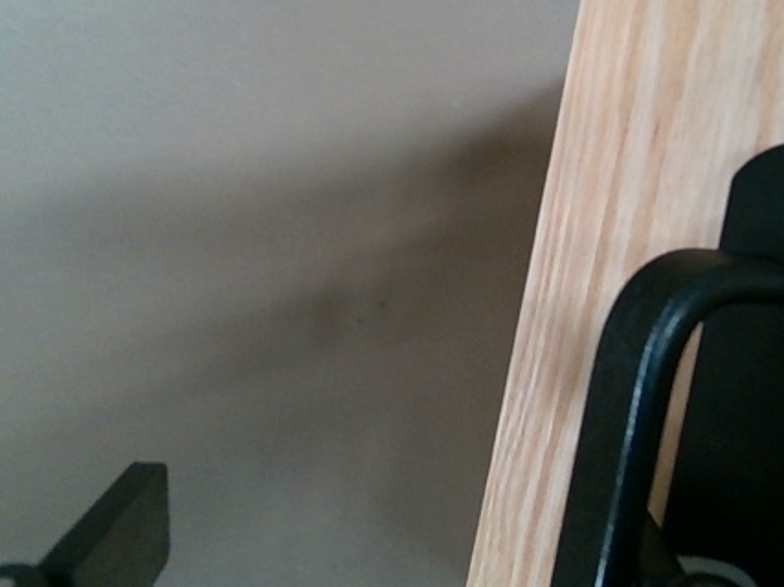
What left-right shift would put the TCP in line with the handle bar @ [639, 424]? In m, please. 0.047 right
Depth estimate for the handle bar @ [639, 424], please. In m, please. 0.116
